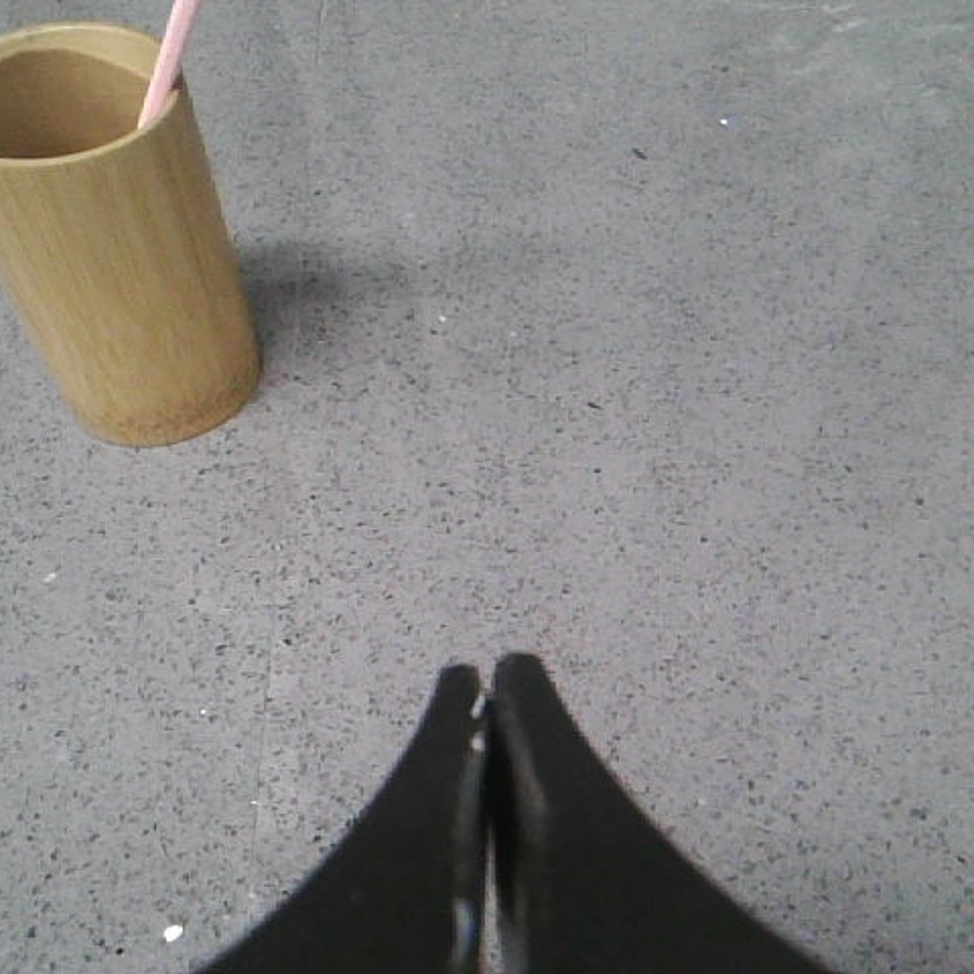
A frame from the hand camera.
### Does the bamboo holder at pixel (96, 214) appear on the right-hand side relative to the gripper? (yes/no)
no

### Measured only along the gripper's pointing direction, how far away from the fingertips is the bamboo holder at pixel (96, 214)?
21.1 cm

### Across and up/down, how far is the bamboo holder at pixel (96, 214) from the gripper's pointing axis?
12.1 cm to the left and 3.5 cm up

